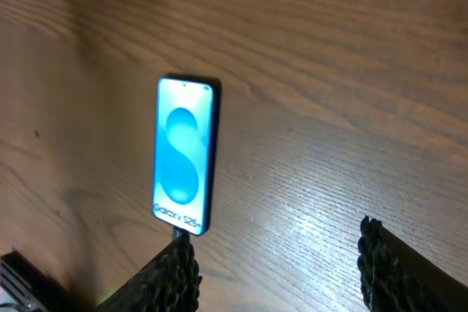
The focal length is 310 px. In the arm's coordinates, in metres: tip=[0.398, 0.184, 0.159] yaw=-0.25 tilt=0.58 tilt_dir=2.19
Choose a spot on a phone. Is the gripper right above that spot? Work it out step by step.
Phone: at (188, 93)
Spot straight below the gripper: (363, 175)
Gap right in the image: about -0.164 m
Gap up in the image: about 0.069 m
Image right, in the arm's axes = (cos(yaw), sin(yaw)) = (cos(-0.25), sin(-0.25)) = (0.969, -0.247)
Image up, in the arm's axes = (-sin(yaw), cos(yaw)) = (0.247, 0.969)
Move = gap right * image right + gap up * image up = -0.164 * (0.969, -0.247) + 0.069 * (0.247, 0.969) = (-0.142, 0.107) m
New position = tip + move = (0.398, 0.184) + (-0.142, 0.107) = (0.256, 0.291) m
Distance to move = sqrt((-0.142)^2 + 0.107^2) = 0.178 m
Lined up (within 0.02 m)? 0.178 >= 0.02, so no
